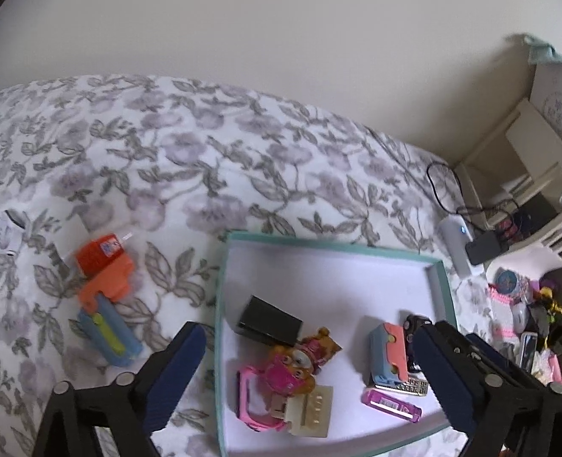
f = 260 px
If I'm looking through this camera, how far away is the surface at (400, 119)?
49.7 centimeters
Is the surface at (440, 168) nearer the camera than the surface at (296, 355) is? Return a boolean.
false
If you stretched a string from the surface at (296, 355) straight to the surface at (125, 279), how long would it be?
17.0 centimeters
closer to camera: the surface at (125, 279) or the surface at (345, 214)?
the surface at (125, 279)
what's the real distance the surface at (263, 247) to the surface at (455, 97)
52.1 centimeters
